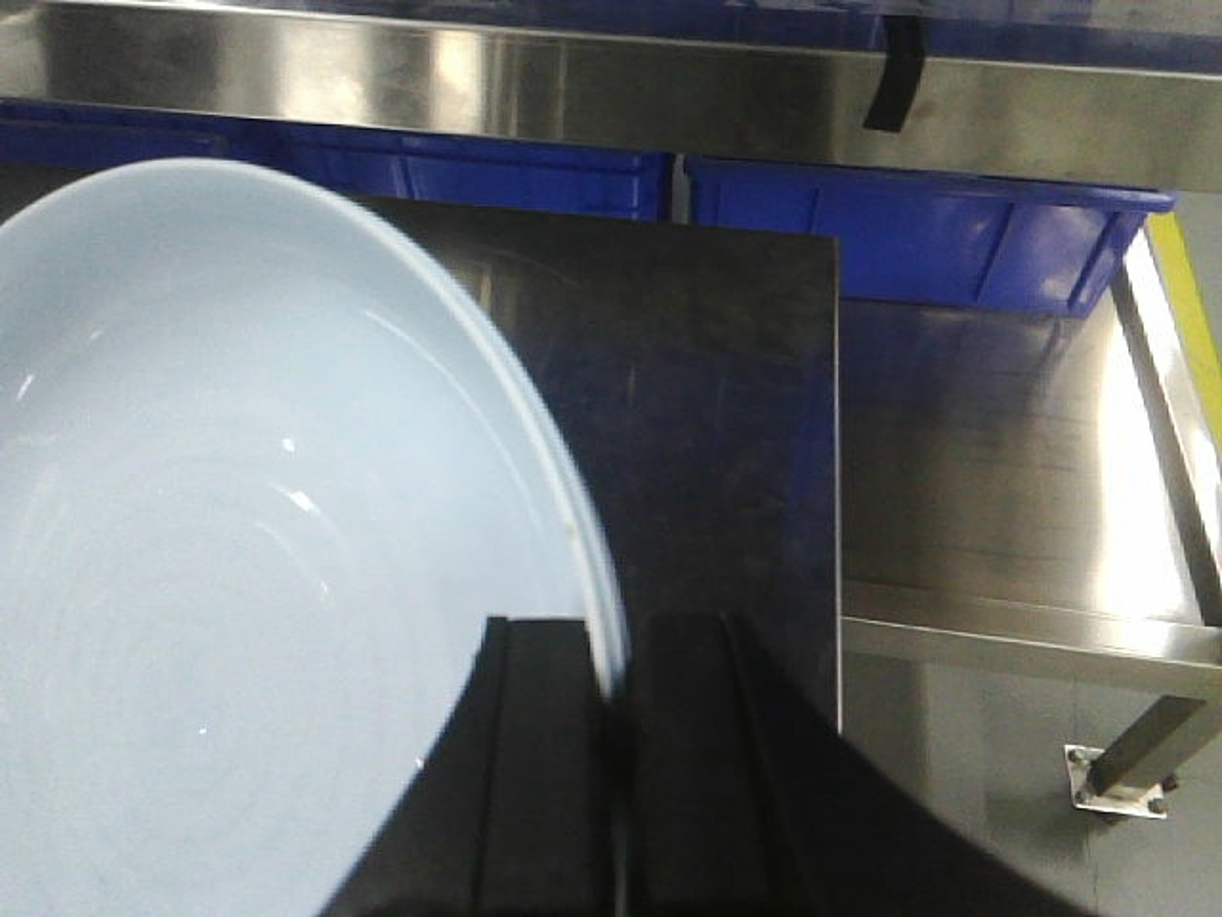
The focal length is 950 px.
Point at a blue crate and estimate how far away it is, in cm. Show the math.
Location: (927, 237)
Edges: (691, 219), (1121, 254)
Apparent size = √((1121 − 691)² + (254 − 219)²) = 431 px
Actual size ≈ 44.6 cm
Depth = focal length × actual size / apparent size = 950 × 44.6 / 431 = 98.3 cm
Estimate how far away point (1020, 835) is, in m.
1.08
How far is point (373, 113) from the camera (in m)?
0.49
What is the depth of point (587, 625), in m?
0.11
